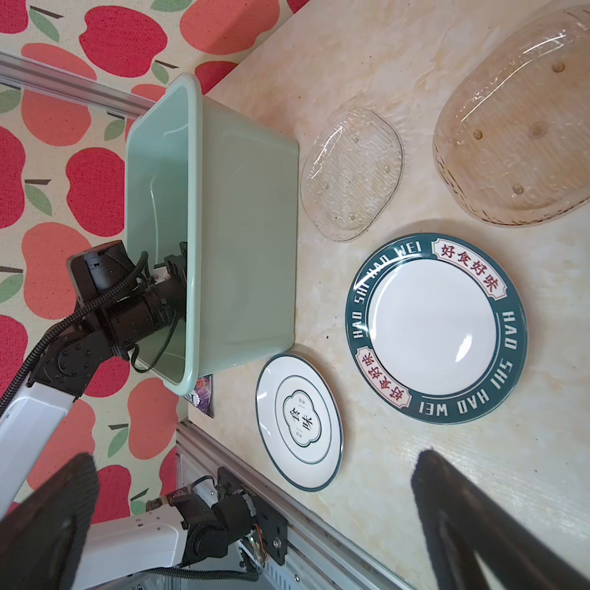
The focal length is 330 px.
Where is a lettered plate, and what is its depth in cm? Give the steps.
Pixel: (437, 326)
Opposite edges: (374, 390), (498, 266)
Size in the image = √((498 - 374)² + (390 - 266)²) = 175 px
Physical size ≈ 17.7 cm
Distance from the camera = focal length · physical size / size in the image = 330 · 17.7 / 175 = 33.4 cm
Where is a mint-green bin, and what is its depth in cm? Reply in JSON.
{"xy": [211, 175], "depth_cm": 38.8}
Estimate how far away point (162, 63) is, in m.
0.65
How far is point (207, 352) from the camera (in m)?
0.40
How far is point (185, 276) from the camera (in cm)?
44.4
